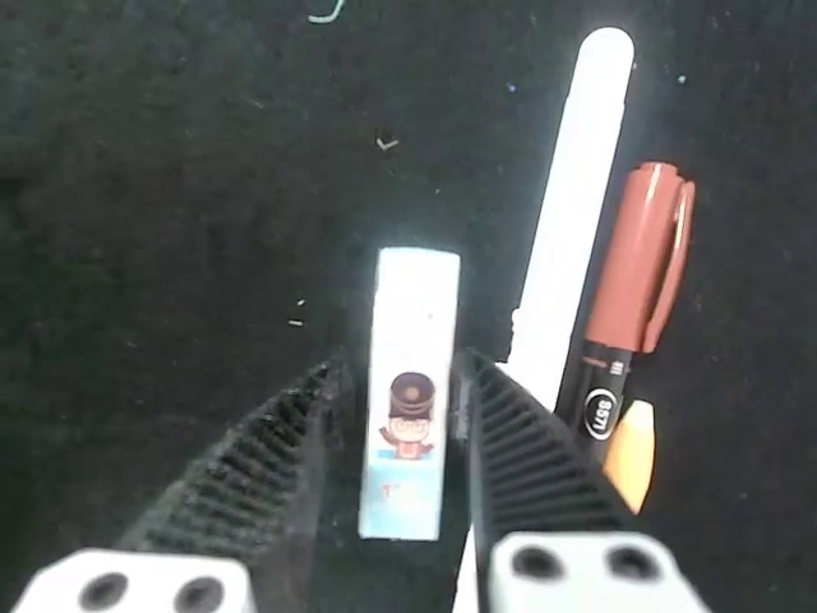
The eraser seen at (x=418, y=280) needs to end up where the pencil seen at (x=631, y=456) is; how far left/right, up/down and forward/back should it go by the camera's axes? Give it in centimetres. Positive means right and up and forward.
(+5.0, -4.0, +1.9)
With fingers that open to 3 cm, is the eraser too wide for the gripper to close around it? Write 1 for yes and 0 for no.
0
